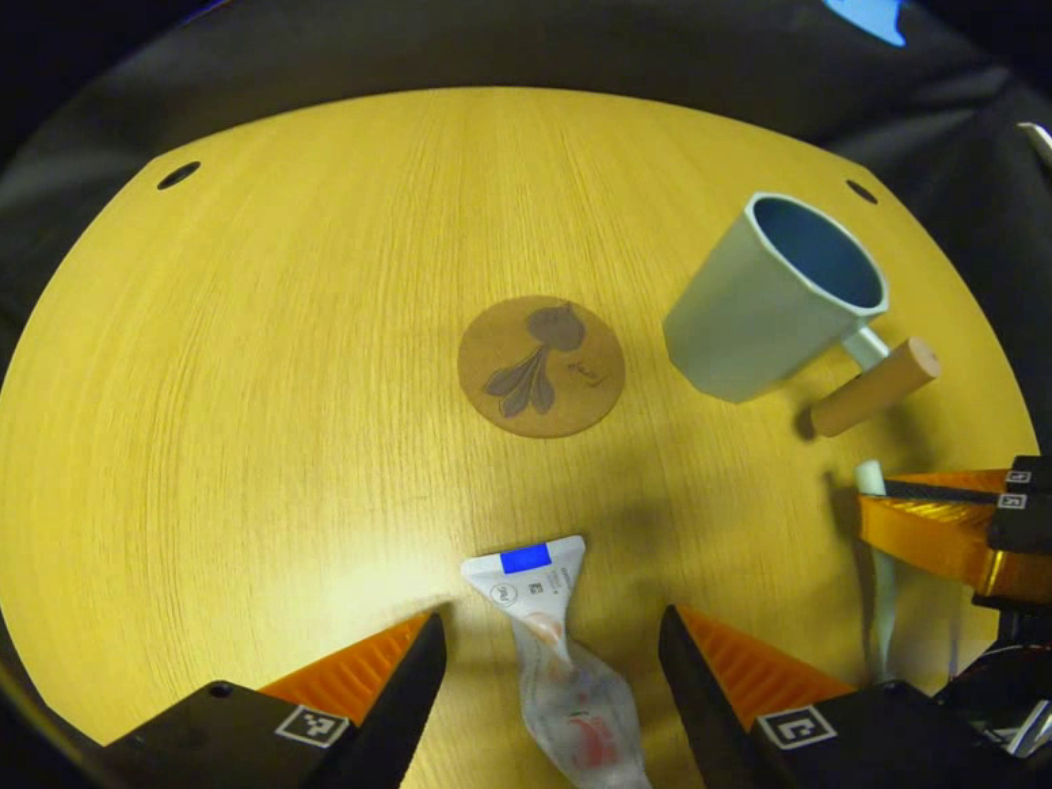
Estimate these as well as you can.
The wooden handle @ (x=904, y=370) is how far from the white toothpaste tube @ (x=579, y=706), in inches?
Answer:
Around 7.7 in.
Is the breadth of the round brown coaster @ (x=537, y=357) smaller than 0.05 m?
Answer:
no
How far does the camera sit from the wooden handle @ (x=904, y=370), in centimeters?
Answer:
Roughly 12.8 cm.
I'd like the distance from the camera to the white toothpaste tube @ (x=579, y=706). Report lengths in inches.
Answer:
Roughly 5.4 in from the viewpoint.
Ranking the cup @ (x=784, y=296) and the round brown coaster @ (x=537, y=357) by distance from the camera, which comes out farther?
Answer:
The farther one is the round brown coaster.
